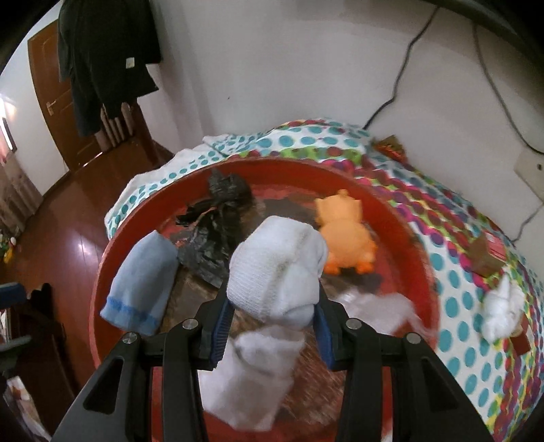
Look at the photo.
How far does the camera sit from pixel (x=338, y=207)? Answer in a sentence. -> It's 19.2 cm away.
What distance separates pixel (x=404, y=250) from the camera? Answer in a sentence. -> It's roughly 18.0 cm from the lens.
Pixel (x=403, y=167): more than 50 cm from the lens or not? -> No
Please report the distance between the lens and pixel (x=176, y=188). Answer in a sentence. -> It's 23.6 cm away.
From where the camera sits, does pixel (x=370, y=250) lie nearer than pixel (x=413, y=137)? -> Yes
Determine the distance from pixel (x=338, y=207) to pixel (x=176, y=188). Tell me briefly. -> Just about 18.8 cm.
